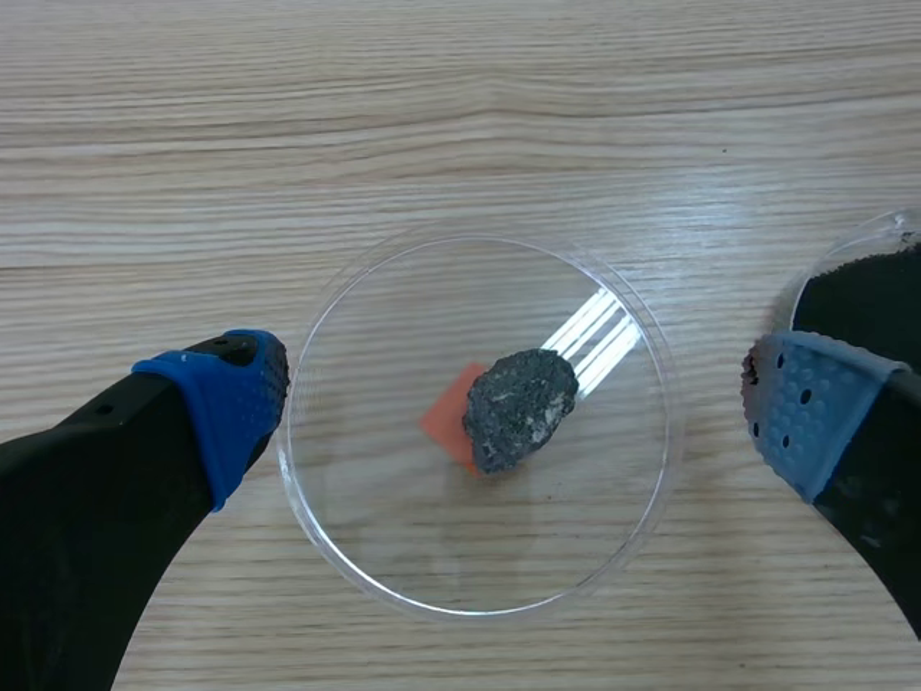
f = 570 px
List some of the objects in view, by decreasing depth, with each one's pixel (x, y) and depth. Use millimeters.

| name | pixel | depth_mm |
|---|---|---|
| clear container | [897, 231] | 154 |
| black granular material | [874, 303] | 146 |
| orange paper square | [442, 422] | 141 |
| clear petri dish | [403, 521] | 134 |
| dark gray rock | [518, 405] | 127 |

